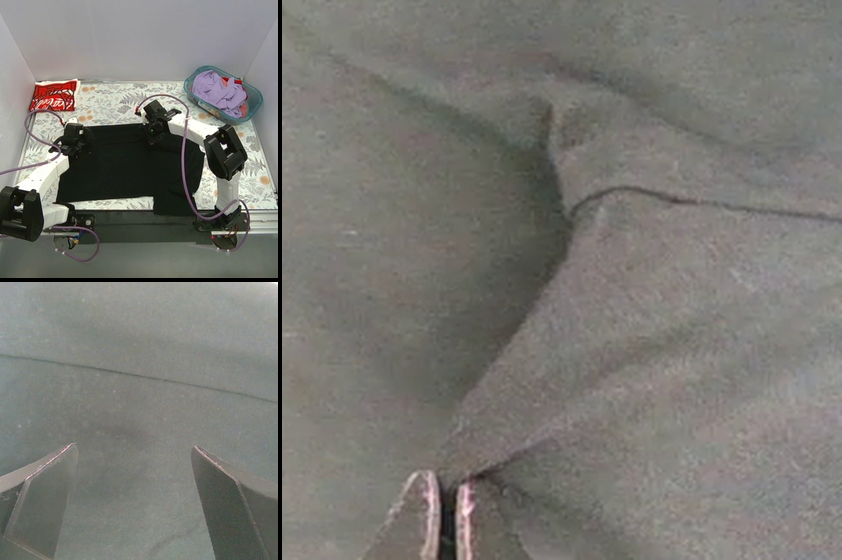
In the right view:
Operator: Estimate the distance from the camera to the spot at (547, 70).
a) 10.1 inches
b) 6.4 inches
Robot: b)
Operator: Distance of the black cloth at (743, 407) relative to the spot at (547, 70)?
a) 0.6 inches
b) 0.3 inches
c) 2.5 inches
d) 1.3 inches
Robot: c)
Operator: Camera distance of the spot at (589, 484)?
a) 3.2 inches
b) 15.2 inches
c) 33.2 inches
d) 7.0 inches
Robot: d)
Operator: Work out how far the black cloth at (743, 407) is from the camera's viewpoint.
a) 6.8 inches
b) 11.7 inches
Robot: a)
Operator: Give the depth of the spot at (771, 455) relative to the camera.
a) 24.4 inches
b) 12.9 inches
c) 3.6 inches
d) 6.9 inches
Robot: d)
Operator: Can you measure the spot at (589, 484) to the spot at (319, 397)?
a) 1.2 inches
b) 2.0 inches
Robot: b)
